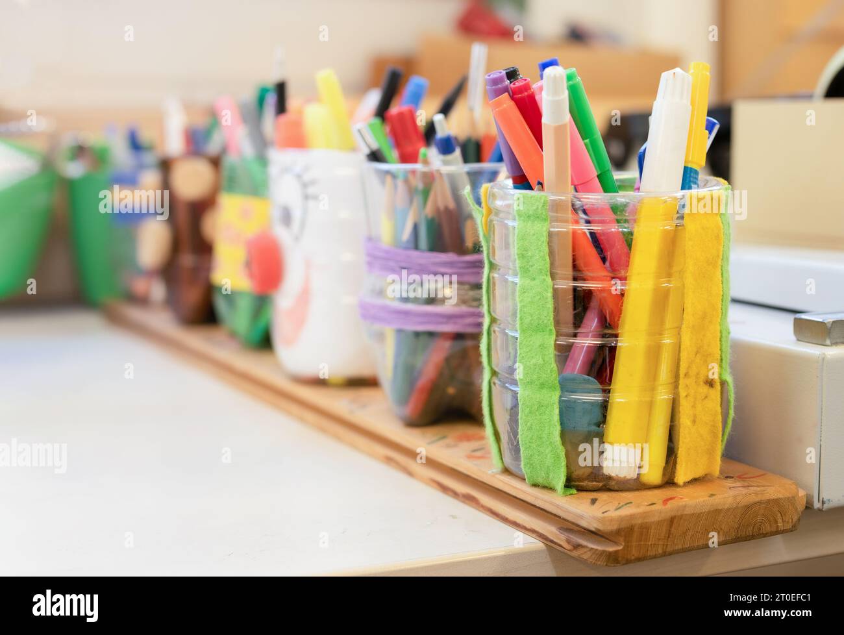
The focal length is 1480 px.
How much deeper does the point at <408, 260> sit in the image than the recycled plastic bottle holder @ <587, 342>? The front-to-back separation from the recycled plastic bottle holder @ <587, 342> back to the point at <408, 260> is 4.4 inches.
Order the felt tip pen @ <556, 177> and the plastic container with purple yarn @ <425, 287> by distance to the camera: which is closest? From the camera's viewpoint, the closer of the felt tip pen @ <556, 177> and the plastic container with purple yarn @ <425, 287> is the felt tip pen.
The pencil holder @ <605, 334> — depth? The camera sees the pencil holder @ <605, 334> at a depth of 21.6 inches.
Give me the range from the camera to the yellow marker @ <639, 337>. The yellow marker @ <639, 337> lies at roughly 21.4 inches from the camera.
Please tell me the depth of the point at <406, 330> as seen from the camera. The depth of the point at <406, 330> is 26.1 inches.
